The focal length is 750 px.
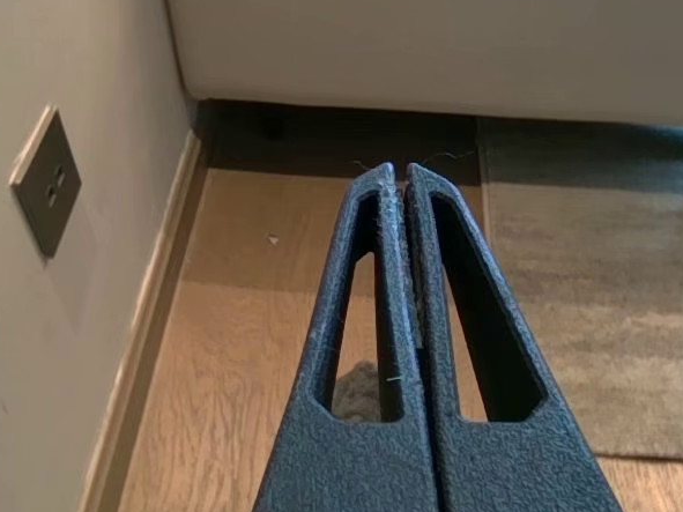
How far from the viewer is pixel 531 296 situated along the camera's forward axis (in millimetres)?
955

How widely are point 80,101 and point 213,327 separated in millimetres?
369

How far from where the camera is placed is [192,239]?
1.011 meters

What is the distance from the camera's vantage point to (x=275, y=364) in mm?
899

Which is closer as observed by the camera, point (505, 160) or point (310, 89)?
point (310, 89)

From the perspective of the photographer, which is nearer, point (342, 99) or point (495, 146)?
point (342, 99)

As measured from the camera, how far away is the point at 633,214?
3.452 ft

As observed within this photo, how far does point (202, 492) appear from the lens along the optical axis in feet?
2.620

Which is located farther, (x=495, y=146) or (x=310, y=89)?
(x=495, y=146)

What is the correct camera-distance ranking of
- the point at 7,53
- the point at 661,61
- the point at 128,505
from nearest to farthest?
the point at 7,53 < the point at 128,505 < the point at 661,61

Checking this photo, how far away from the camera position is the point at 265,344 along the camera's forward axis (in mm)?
913

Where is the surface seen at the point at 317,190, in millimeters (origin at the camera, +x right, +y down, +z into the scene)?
(-36, -94, 1075)

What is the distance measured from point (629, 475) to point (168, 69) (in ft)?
2.298

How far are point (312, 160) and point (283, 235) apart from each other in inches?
5.90

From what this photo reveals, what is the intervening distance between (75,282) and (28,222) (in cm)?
12.2

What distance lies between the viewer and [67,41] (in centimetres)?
60.1

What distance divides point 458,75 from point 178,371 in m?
0.490

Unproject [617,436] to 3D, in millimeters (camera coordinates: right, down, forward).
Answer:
(305, 199, 844)

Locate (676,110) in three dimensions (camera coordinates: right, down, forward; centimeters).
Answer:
(41.9, -18.3, 94.4)

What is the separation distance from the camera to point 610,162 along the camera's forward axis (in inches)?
43.91

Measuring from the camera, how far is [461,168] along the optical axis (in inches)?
43.31

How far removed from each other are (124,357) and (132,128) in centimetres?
24.5

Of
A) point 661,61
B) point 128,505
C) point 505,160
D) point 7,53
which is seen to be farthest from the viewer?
point 505,160
